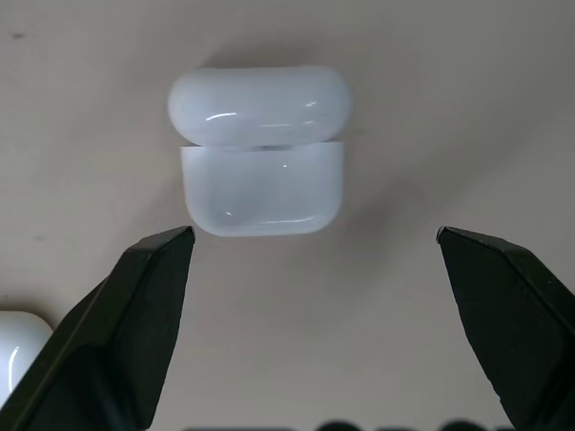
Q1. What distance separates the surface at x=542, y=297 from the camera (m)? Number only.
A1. 0.067

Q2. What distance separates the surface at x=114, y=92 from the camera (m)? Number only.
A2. 0.109

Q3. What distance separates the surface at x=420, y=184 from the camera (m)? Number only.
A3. 0.119

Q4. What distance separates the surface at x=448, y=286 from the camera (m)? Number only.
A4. 0.116

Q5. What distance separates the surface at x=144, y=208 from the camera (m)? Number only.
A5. 0.118

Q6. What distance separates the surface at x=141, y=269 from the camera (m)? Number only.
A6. 0.070

